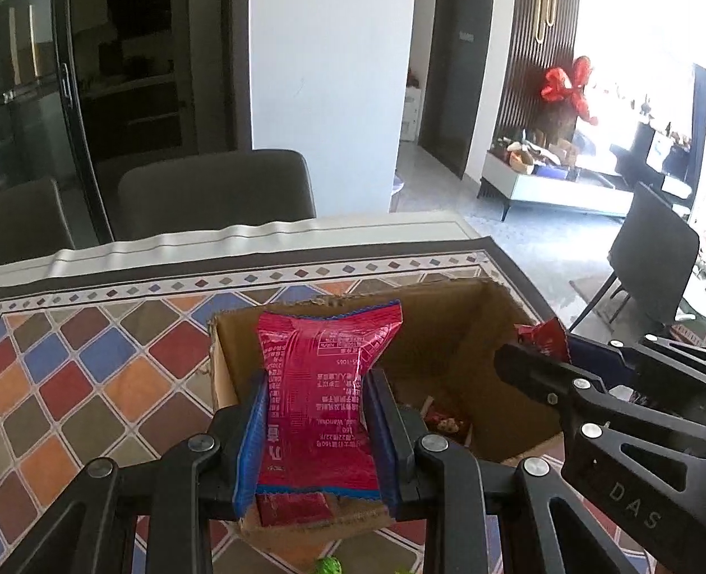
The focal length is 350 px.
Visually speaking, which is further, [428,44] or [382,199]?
[428,44]

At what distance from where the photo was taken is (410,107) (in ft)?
10.211

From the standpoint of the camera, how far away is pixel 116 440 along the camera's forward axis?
26.4cm

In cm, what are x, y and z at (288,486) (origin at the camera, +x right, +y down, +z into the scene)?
(-2.2, 7.1, 10.7)

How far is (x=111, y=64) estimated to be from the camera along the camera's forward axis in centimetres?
208.5

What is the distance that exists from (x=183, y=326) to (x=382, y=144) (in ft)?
3.855

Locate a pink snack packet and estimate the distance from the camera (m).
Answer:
(321, 392), 0.110 m

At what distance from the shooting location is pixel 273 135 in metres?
1.171

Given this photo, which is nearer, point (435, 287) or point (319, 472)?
point (319, 472)

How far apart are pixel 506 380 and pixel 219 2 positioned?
1390 millimetres

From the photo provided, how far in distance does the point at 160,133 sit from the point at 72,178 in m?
1.694

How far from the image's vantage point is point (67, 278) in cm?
42.9

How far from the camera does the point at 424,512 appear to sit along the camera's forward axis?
0.071 metres

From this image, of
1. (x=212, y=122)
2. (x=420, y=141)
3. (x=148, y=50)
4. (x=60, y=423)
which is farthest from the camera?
(x=420, y=141)

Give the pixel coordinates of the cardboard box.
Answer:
(471, 377)

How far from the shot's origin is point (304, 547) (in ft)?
0.739

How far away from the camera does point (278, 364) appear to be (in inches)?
4.66

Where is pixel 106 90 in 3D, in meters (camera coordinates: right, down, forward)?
(-2.132, -1.786, 2.113)

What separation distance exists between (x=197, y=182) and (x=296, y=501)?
0.530 metres
